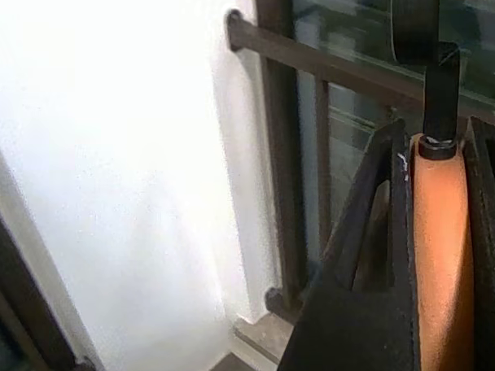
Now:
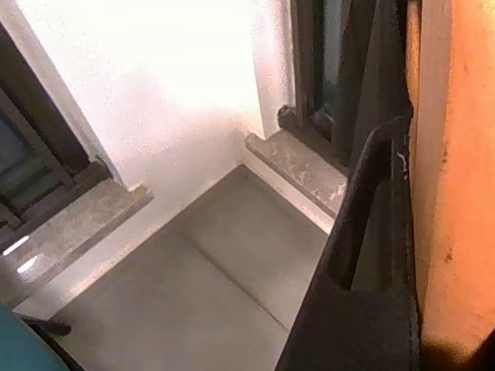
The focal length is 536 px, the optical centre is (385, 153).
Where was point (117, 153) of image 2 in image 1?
[107, 350]
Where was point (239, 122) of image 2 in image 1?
[227, 308]
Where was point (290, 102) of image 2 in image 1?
[276, 283]
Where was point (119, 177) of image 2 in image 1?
out of view
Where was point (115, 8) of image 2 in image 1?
[115, 211]
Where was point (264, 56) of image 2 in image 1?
[249, 243]
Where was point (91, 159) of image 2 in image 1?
[79, 360]
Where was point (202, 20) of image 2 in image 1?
[193, 214]
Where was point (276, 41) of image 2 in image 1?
[261, 227]
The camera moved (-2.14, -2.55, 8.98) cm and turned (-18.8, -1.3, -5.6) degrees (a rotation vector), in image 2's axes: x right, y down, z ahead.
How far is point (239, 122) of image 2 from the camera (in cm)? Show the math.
Match in image 1: (227, 308)
Lens distortion: small
Corrected for the turn = (227, 308) rotated by (18.8, 1.3, 5.6) degrees = (240, 113)
Shift in y = 113 - 122 = -9 px, too small to triangulate
Depth ≈ 141.4 cm
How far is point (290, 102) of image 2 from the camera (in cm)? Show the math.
Match in image 1: (276, 283)
Lens distortion: small
Corrected for the turn = (276, 283) rotated by (18.8, 1.3, 5.6) degrees = (288, 94)
Shift in y = 94 - 102 = -8 px, too small to triangulate
Depth ≈ 138.7 cm
